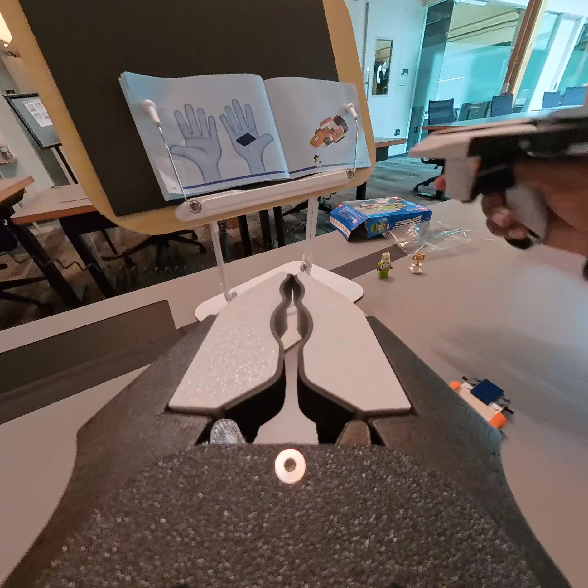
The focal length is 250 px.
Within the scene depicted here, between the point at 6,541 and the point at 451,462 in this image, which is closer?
the point at 451,462

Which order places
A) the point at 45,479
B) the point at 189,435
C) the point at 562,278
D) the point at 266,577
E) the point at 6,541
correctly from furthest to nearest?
the point at 562,278 → the point at 45,479 → the point at 6,541 → the point at 189,435 → the point at 266,577

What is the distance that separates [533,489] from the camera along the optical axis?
18.1cm

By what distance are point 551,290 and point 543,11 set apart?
19.187 feet

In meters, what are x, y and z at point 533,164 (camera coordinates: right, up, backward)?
(0.194, 0.105, -0.203)

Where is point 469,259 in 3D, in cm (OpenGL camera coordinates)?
(31.9, 6.2, -45.9)

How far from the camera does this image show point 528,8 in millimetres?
3472

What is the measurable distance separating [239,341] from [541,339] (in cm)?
37.4

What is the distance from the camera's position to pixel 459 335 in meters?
0.307

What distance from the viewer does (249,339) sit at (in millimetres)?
84

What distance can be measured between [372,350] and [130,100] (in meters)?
0.279

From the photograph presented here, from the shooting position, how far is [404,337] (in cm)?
31.2

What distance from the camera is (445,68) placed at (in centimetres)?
482.9

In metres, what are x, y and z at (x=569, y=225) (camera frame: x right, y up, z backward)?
(0.243, 0.061, -0.221)

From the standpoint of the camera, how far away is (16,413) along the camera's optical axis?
261 mm

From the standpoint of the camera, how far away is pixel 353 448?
0.052m

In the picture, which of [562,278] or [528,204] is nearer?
[528,204]

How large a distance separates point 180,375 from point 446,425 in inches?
2.77

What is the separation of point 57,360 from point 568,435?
54.2cm

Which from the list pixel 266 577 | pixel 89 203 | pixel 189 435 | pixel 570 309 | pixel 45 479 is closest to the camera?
pixel 266 577

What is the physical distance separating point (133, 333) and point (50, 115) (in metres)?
0.252

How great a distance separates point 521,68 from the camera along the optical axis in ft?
12.289

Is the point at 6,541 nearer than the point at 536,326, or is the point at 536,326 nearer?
the point at 6,541
